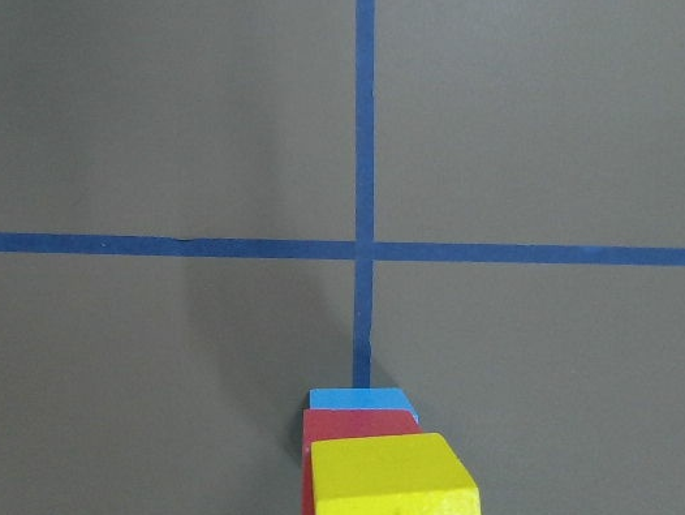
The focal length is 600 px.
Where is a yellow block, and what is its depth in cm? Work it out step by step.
Position in the image: (387, 486)
Endpoints: (314, 486), (475, 486)
Size in pixels = 475 - 314 = 161 px
Physical size ~ 5.0 cm
Distance from the camera = focal length * physical size / size in pixels = 600 * 5.0 / 161 = 18.6 cm
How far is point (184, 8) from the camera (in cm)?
31.6
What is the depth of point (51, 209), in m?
0.312
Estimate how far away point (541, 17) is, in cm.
33.1
